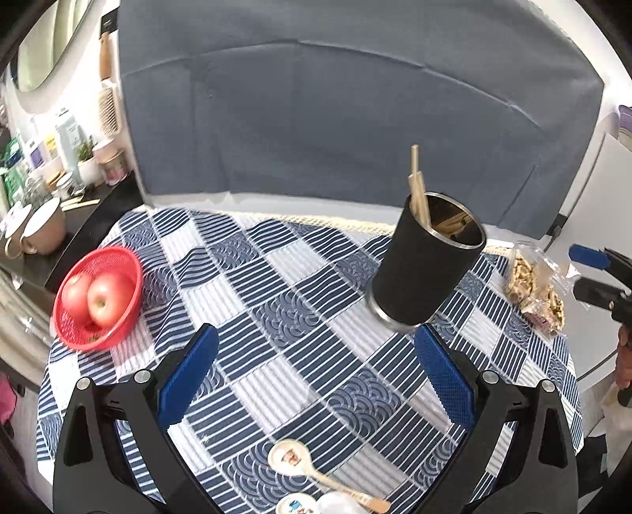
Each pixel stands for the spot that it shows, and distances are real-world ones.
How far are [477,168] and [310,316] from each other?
0.46 m

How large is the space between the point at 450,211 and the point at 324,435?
31.1 centimetres

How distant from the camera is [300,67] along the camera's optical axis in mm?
308

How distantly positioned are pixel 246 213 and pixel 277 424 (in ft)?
1.22

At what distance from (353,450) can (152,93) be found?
2.143 ft

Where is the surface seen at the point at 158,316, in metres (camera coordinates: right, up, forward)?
(-0.220, -0.083, 0.285)

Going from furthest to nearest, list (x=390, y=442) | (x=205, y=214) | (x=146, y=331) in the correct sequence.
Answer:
(x=205, y=214) > (x=146, y=331) > (x=390, y=442)

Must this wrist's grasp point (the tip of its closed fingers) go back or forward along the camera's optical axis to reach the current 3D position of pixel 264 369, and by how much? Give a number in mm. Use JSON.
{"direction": "forward", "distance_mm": 134}

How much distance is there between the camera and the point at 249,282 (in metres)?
0.35

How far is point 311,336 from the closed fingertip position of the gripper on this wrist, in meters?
0.18

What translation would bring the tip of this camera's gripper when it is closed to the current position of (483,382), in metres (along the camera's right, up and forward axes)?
(0.058, -0.008, -0.070)

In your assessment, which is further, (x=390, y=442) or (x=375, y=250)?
(x=375, y=250)

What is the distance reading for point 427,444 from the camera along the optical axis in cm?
20.6

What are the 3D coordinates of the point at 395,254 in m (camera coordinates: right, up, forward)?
(0.093, 0.004, 0.272)

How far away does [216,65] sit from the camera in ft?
0.97

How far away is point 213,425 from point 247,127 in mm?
463

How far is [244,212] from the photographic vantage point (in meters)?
0.46

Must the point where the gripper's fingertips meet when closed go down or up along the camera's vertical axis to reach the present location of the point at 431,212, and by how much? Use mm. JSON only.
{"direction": "up", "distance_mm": 92}

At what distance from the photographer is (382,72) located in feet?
1.01

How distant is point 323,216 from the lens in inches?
18.99

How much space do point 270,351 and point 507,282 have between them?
458 mm

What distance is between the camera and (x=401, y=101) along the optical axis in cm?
34.2

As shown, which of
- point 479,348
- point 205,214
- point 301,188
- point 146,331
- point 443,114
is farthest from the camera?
point 301,188

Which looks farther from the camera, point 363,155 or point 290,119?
point 363,155

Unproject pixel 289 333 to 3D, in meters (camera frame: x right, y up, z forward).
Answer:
(-0.033, -0.098, 0.303)

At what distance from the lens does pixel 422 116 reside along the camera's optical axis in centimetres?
35.8

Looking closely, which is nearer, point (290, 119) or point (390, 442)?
point (390, 442)
